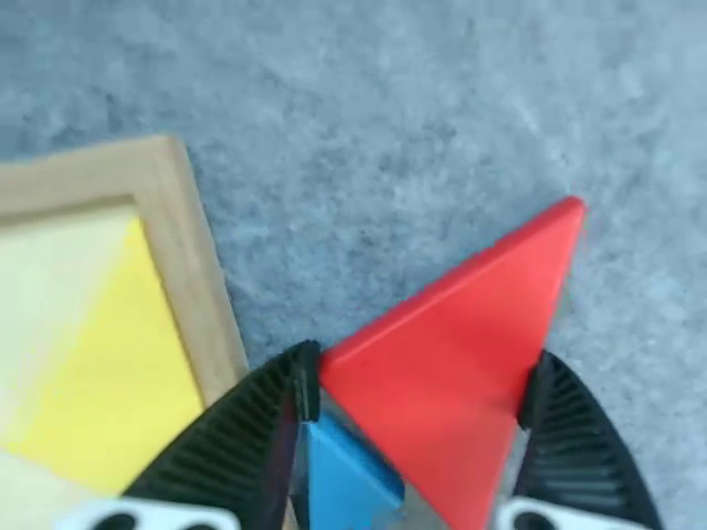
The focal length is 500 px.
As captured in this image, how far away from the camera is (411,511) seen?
0.459ft

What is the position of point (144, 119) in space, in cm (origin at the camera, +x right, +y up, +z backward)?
(-4.5, 3.0, -10.2)

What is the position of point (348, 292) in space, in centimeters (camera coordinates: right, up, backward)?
(-0.4, -0.6, -11.4)

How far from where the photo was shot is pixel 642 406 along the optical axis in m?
0.123

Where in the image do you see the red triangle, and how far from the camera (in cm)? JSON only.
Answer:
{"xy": [464, 320], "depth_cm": 10.4}

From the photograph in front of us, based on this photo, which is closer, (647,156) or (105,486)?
(647,156)

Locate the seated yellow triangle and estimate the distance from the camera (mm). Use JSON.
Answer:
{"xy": [101, 387], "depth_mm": 115}

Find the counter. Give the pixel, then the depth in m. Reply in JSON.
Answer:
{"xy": [442, 110], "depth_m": 0.098}

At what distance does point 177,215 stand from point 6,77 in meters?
0.044

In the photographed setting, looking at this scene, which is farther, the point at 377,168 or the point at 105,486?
the point at 105,486

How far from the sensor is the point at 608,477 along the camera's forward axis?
0.081 meters

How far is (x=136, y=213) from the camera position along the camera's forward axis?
105 millimetres

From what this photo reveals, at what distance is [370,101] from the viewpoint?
9.8cm

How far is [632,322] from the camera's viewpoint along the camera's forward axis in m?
0.115

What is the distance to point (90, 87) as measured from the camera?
3.93 inches

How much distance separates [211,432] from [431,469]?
2.16 inches

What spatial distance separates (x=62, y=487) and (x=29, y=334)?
4.7 cm

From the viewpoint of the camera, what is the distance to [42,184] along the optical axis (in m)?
0.099

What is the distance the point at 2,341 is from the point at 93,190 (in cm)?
4.9

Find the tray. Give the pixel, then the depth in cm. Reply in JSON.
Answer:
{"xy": [193, 254], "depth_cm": 10.3}
